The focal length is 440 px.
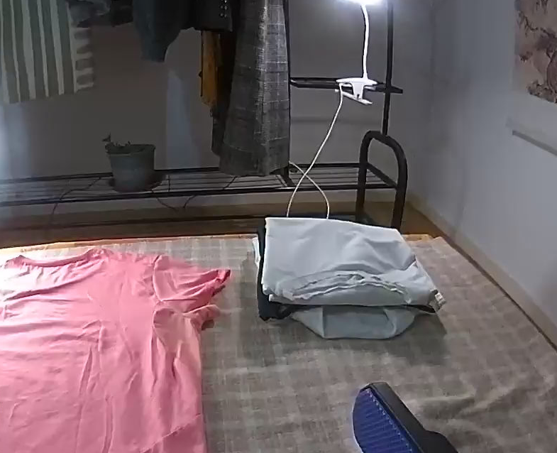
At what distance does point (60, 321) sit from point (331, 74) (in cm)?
143.1

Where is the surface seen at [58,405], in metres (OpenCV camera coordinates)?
(-0.215, 0.183, 0.372)

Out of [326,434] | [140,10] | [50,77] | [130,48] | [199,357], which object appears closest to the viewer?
[326,434]

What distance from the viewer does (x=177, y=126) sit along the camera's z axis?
5.328 feet

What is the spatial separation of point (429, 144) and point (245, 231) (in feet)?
2.89

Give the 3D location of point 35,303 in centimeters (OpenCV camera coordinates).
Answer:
(-33.9, 10.9, 54.0)

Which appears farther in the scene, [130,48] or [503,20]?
[130,48]

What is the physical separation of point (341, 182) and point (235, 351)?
1221 millimetres

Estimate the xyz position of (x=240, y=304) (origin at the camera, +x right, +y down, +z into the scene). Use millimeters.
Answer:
(-50, 105, 583)

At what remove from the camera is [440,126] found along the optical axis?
1.67m

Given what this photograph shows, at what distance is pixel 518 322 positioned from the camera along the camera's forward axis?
0.60m

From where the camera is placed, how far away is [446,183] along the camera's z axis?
65.54 inches

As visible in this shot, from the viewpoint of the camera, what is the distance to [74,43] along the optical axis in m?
1.05

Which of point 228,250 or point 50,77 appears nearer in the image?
point 228,250

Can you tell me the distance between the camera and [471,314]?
614 millimetres

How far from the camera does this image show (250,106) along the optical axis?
1036 millimetres

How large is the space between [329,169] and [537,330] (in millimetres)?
1128

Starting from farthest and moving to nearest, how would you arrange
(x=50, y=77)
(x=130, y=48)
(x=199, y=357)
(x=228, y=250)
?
(x=130, y=48) → (x=50, y=77) → (x=228, y=250) → (x=199, y=357)

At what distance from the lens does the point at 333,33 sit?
5.157ft

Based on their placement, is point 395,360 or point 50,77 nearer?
point 395,360

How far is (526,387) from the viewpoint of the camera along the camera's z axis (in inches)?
18.27

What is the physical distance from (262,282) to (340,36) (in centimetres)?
133.5

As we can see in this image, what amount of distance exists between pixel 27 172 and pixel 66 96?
1.158 feet
